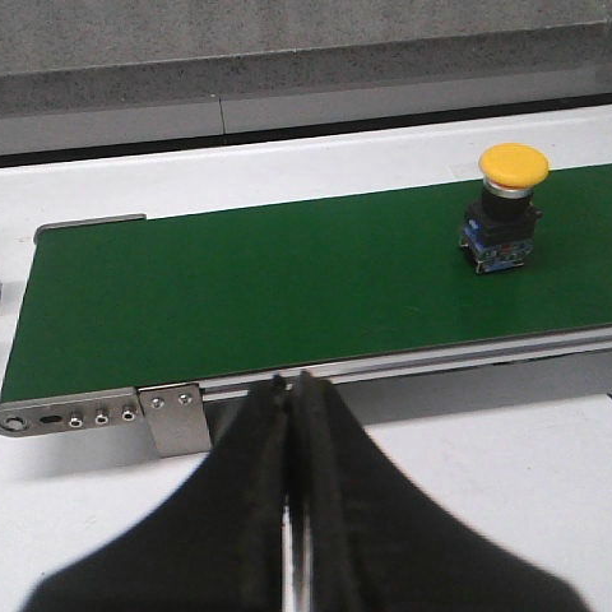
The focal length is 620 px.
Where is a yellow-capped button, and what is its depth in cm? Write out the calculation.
Pixel: (511, 165)
Endpoints: (480, 165), (548, 165)
Apparent span = 548 - 480 = 68 px
True span: about 3.7 cm
Depth = focal length * true span / apparent span = 620 * 3.7 / 68 = 33.7 cm
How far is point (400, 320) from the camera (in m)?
0.371
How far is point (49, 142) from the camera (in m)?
0.619
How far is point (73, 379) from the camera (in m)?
0.350
